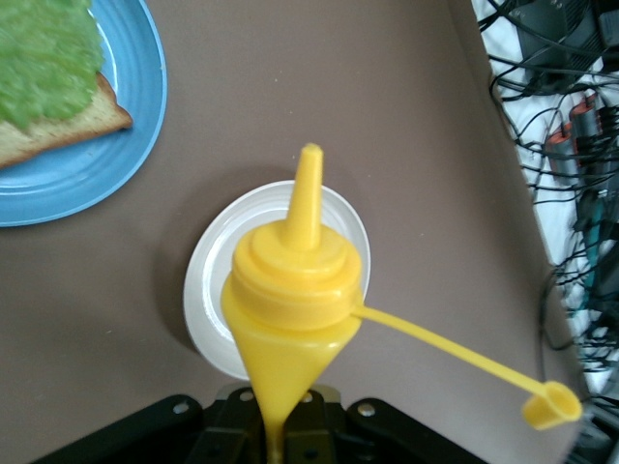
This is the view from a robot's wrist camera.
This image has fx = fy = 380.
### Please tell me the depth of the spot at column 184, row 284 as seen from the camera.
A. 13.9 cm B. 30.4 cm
B

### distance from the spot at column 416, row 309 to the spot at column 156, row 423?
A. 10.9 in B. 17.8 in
B

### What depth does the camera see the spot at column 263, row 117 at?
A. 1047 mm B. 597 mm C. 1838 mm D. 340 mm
D

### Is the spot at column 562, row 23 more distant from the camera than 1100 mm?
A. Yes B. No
B

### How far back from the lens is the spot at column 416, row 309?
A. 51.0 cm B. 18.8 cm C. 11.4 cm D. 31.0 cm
A

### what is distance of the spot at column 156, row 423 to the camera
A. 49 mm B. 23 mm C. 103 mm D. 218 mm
C

